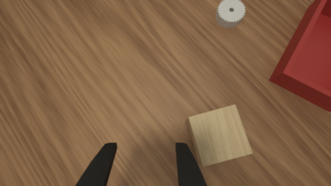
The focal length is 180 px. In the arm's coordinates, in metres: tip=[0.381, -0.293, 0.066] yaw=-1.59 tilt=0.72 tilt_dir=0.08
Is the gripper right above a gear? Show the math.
Gear: pixel (230, 13)
Spot straight below the gripper: (162, 136)
Offset right in the image: about 0.095 m
Offset up in the image: about 0.166 m
Image right, in the arm's axes = (cos(yaw), sin(yaw)) = (cos(-1.59), sin(-1.59)) = (-0.019, -1.000)
Image up, in the arm's axes = (-sin(yaw), cos(yaw)) = (1.000, -0.019)
Move = offset right * image right + offset up * image up = 0.095 * (-0.019, -1.000) + 0.166 * (1.000, -0.019) = (0.164, -0.098) m
Target = tip + move = (0.381, -0.293) + (0.164, -0.098) = (0.545, -0.391) m
Length of the move = sqrt(0.164^2 + (-0.098)^2) = 0.191 m
Lined up (within 0.02 m)? 0.191 >= 0.02, so no
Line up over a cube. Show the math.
Cube: pixel (218, 135)
Spot straight below the gripper: (162, 136)
Offset right in the image: about 0.062 m
Offset up in the image: about 0.003 m
Image right, in the arm's axes = (cos(yaw), sin(yaw)) = (cos(-1.59), sin(-1.59)) = (-0.019, -1.000)
Image up, in the arm's axes = (-sin(yaw), cos(yaw)) = (1.000, -0.019)
Move = offset right * image right + offset up * image up = 0.062 * (-0.019, -1.000) + 0.003 * (1.000, -0.019) = (0.002, -0.062) m
Target = tip + move = (0.381, -0.293) + (0.002, -0.062) = (0.383, -0.355) m
Length of the move = sqrt(0.002^2 + (-0.062)^2) = 0.062 m
Already lined up (within 0.02 m)? 0.062 >= 0.02, so no
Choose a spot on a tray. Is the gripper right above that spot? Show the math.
Tray: pixel (309, 58)
Spot straight below the gripper: (162, 136)
Offset right in the image: about 0.196 m
Offset up in the image: about 0.103 m
Image right, in the arm's axes = (cos(yaw), sin(yaw)) = (cos(-1.59), sin(-1.59)) = (-0.019, -1.000)
Image up, in the arm's axes = (-sin(yaw), cos(yaw)) = (1.000, -0.019)
Move = offset right * image right + offset up * image up = 0.196 * (-0.019, -1.000) + 0.103 * (1.000, -0.019) = (0.099, -0.198) m
Target = tip + move = (0.381, -0.293) + (0.099, -0.198) = (0.480, -0.491) m
Length of the move = sqrt(0.099^2 + (-0.198)^2) = 0.221 m
Lined up (within 0.02 m)? 0.221 >= 0.02, so no
